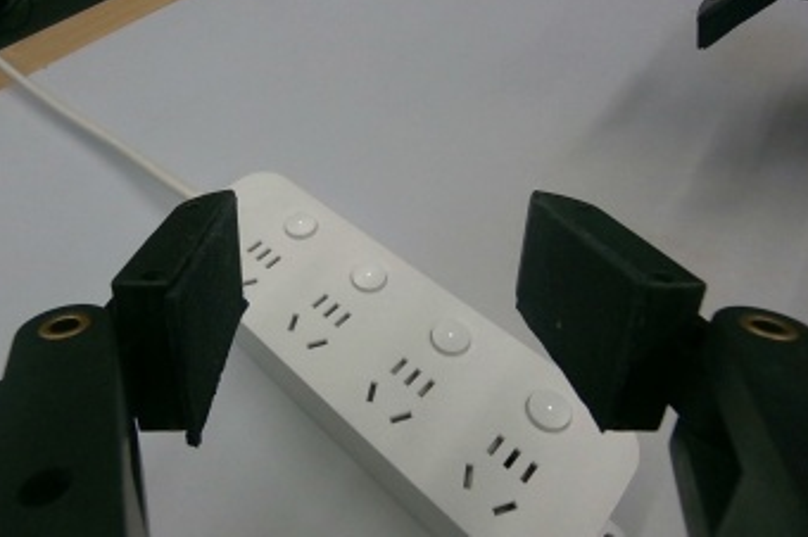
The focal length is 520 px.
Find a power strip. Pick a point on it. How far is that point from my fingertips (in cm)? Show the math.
Where the fingertips would meet: at (390, 261), depth: about 11.2 cm
Power strip: at (457, 414), depth: about 18.0 cm
Ahead = object depth - fingertip depth = 18.0 - 11.2 = 6.8 cm
Right of the fingertips: about 2.9 cm
Down from the fingertips: about 5.5 cm
Distance = sqrt(ahead^2 + right^2 + down^2) = sqrt(6.8^2 + 2.9^2 + 5.5^2) = 9.2 cm
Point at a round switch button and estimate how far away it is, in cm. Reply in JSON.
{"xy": [550, 412], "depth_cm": 17.7}
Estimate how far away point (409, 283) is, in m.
0.21
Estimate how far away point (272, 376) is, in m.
0.22
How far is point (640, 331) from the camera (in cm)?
7.8
